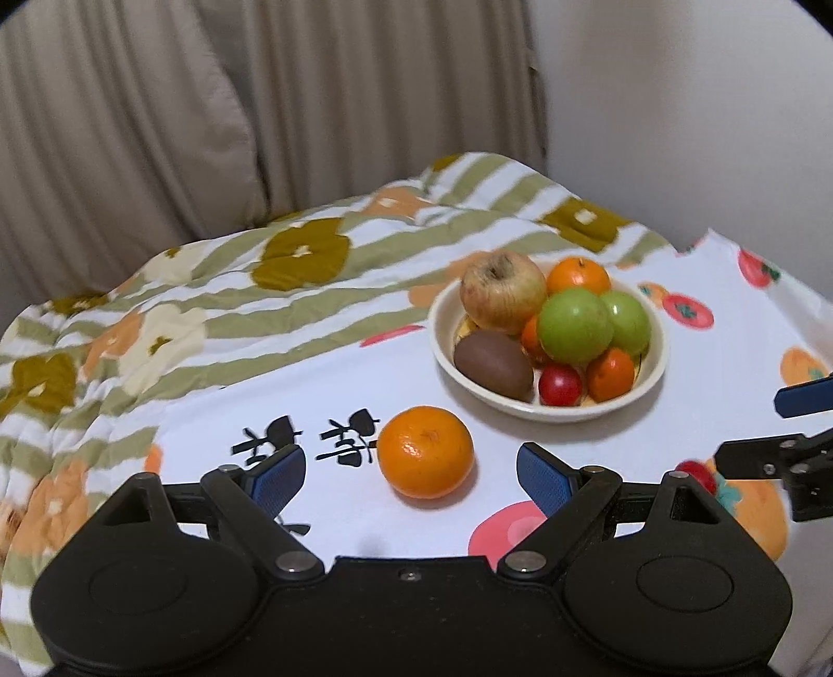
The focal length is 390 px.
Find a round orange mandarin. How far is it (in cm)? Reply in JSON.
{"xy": [426, 452], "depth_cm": 21.6}
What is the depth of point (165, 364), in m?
0.696
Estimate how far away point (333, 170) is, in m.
1.179
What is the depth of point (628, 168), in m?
0.938
